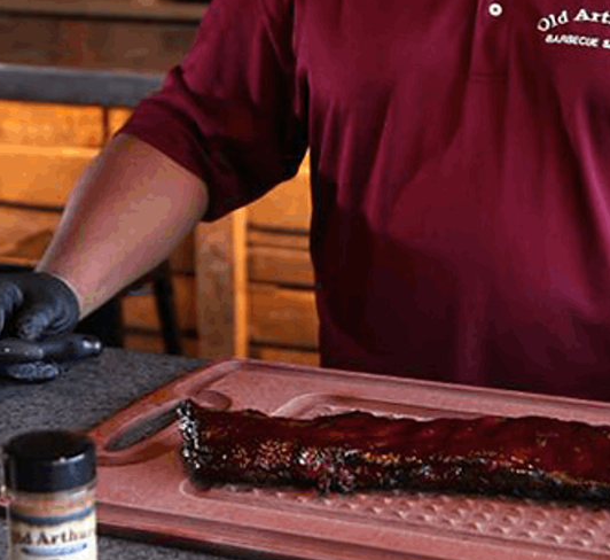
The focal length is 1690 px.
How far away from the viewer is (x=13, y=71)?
3.61 metres

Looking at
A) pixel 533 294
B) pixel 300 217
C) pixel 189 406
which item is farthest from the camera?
pixel 300 217

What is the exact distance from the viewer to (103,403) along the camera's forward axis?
1825 millimetres

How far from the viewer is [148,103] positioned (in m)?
2.27

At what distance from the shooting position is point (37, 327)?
1900 mm

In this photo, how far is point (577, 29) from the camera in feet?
6.62

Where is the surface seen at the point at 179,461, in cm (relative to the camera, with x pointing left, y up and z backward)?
(12, -17, -160)

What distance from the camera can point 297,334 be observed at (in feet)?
12.1

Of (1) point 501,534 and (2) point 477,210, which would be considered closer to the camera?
(1) point 501,534

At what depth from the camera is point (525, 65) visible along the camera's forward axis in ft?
6.66

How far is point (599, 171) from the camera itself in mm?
2028

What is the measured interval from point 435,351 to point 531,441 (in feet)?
1.95

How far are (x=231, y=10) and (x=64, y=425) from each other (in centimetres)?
72

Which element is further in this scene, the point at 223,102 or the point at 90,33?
the point at 90,33

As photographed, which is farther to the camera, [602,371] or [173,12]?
[173,12]

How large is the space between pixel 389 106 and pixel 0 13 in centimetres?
478

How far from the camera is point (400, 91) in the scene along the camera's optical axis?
2071mm

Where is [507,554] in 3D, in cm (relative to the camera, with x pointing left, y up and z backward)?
(-16, -22, -140)

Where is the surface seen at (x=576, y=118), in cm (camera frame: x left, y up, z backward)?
(-32, 19, -201)

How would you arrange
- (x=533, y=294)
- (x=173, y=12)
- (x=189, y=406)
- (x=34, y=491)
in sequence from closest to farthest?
(x=34, y=491), (x=189, y=406), (x=533, y=294), (x=173, y=12)

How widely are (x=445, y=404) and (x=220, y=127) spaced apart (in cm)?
63

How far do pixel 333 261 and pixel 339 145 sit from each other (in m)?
0.16

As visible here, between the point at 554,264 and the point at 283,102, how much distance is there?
0.46 meters
